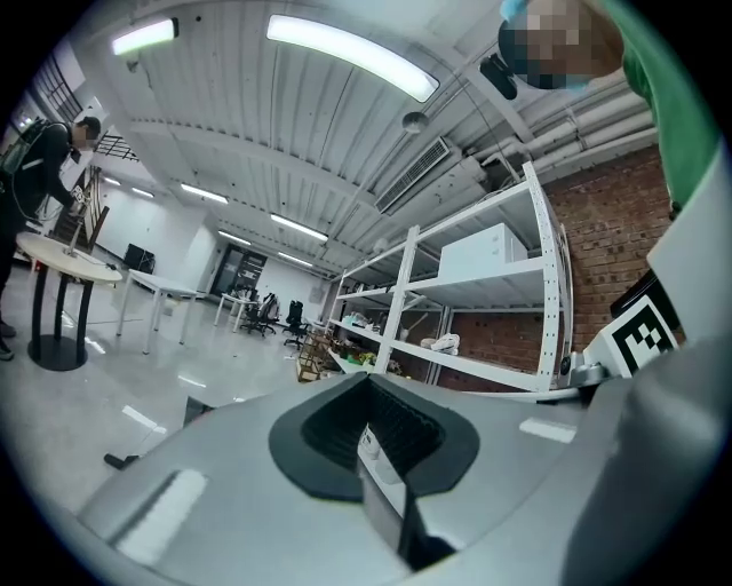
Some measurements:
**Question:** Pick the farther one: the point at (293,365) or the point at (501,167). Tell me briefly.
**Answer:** The point at (293,365), I'd say.

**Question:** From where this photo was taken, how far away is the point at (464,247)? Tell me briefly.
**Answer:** Roughly 90 cm from the viewpoint.

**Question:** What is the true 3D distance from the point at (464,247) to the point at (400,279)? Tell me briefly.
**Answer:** That's roughly 55 cm.

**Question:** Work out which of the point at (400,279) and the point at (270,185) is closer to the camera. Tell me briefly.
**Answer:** The point at (400,279).

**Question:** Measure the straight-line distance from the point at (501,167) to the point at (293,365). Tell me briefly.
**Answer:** 388 cm

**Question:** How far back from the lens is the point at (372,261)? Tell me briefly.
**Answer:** I'd estimate 210 cm.

